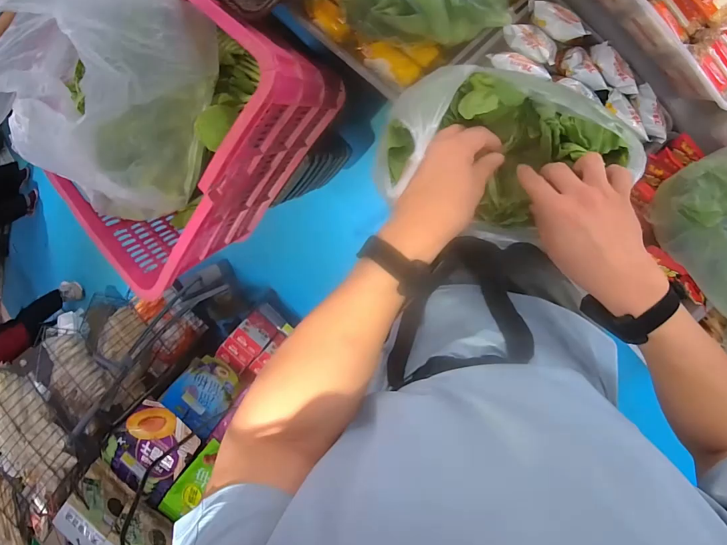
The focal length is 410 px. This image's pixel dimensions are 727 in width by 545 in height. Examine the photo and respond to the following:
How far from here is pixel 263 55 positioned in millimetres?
435

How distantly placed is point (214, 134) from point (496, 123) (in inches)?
16.49

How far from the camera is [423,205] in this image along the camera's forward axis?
374 millimetres

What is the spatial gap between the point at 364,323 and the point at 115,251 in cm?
48.9

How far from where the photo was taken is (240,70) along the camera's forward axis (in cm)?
62.4

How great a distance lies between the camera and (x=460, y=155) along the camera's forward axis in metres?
0.371

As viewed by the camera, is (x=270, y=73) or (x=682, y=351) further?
(x=270, y=73)

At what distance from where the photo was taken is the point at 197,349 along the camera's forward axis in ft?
5.556

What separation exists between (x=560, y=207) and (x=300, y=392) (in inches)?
11.22

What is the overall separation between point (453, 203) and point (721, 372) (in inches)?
12.18

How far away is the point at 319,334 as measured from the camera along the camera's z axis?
0.362m

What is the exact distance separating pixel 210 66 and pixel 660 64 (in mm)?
677

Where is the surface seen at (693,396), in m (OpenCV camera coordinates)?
(0.299, 0.121, 0.281)

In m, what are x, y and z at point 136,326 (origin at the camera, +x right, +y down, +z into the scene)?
(-0.911, 0.198, 1.429)

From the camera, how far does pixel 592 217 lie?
31.9 cm

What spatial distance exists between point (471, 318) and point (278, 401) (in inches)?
9.59

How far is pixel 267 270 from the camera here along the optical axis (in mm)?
1648

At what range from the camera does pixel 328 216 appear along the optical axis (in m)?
1.744

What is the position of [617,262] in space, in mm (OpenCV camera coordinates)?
(218, -9, 309)
